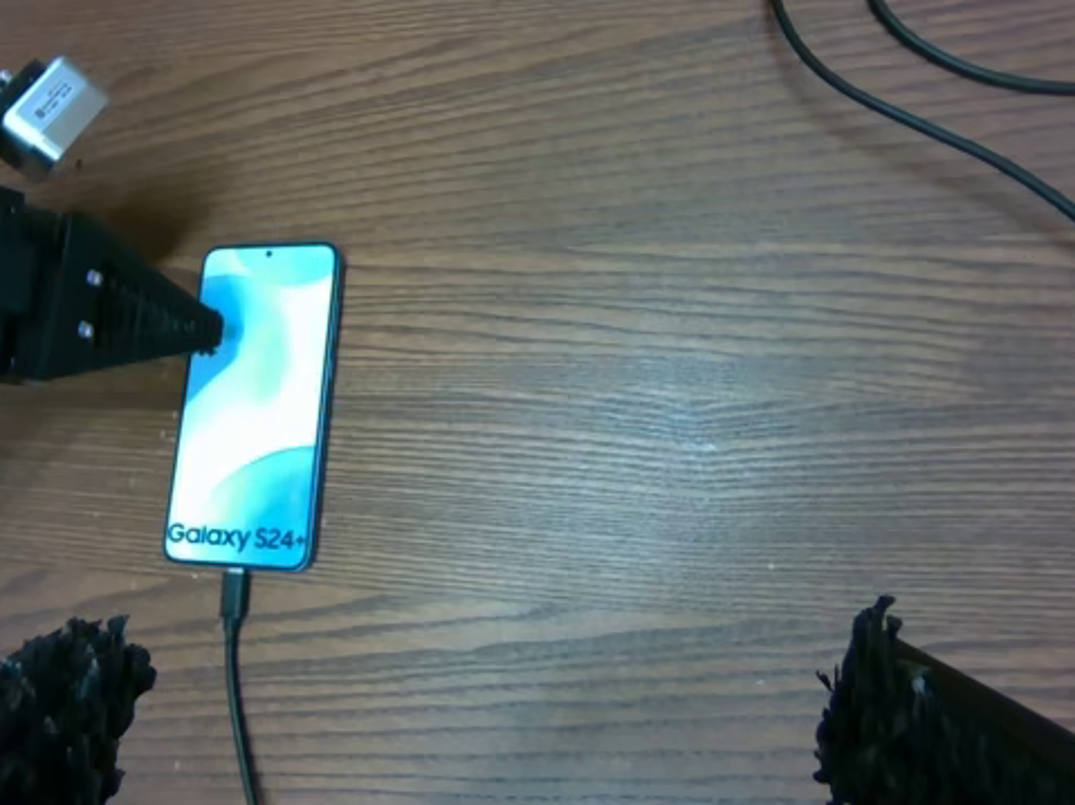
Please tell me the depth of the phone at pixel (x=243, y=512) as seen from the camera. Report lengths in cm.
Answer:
Its depth is about 34.0 centimetres.
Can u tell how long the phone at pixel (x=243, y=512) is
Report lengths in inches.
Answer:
close to 6.2 inches
